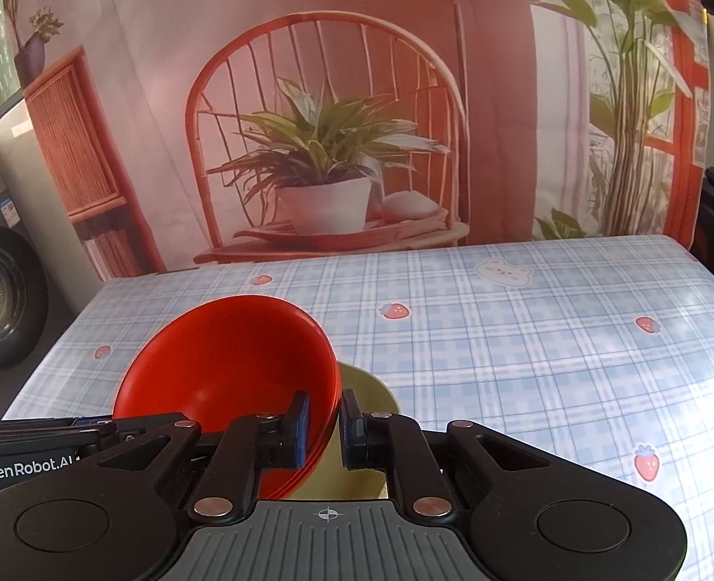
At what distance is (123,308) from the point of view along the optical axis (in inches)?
18.01

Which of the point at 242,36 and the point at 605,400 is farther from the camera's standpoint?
the point at 242,36

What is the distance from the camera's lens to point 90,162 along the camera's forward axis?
1.633 ft

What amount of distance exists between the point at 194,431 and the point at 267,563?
50 mm

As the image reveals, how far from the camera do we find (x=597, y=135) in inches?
17.78

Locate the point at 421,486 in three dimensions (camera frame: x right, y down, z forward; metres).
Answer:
(0.013, 0.036, 0.061)

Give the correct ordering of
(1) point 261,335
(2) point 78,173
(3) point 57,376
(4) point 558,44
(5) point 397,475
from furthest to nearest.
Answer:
(2) point 78,173
(4) point 558,44
(3) point 57,376
(1) point 261,335
(5) point 397,475

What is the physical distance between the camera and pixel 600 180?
49.4 cm

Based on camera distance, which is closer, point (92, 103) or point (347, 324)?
point (347, 324)

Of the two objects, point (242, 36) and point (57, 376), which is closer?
point (57, 376)

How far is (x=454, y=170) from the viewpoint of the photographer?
1.708 ft

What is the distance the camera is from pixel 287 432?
0.093m

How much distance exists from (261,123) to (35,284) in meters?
1.134

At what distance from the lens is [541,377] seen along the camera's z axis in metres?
0.274

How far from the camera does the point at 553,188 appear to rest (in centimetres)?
51.8

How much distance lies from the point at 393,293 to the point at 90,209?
576mm

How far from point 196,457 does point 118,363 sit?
14.45 inches

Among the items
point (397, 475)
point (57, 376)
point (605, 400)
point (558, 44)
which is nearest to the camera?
point (397, 475)

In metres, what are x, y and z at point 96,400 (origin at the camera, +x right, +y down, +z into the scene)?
(-0.277, 0.115, 0.312)

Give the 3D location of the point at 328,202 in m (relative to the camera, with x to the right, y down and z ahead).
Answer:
(-0.042, -0.133, 0.547)

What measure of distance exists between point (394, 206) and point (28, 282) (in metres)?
1.272

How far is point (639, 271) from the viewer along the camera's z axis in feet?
1.178

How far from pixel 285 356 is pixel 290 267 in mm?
322
